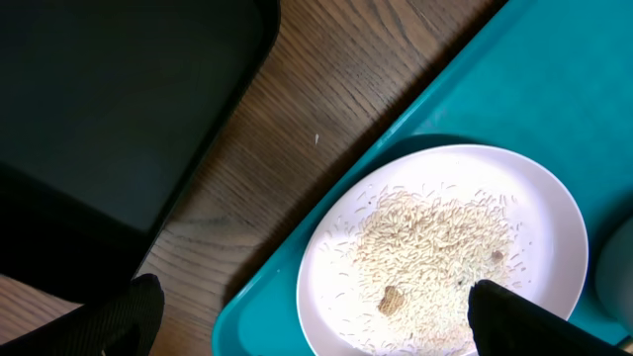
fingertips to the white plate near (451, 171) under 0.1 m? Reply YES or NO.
NO
